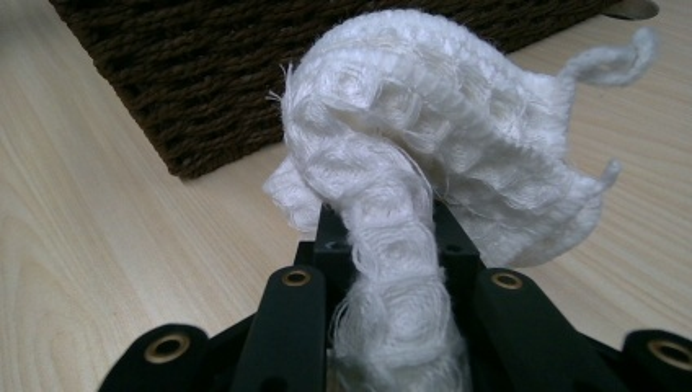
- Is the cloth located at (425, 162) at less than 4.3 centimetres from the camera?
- no
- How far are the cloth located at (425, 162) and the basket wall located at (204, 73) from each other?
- 13.4 centimetres
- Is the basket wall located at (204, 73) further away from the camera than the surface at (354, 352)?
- yes
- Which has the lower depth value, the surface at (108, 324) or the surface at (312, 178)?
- the surface at (312, 178)
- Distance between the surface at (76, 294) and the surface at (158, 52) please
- 12.3 centimetres
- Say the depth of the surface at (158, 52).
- 15.8 centimetres
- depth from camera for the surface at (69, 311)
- 16.7 centimetres
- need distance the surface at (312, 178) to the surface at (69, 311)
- 15.6 centimetres
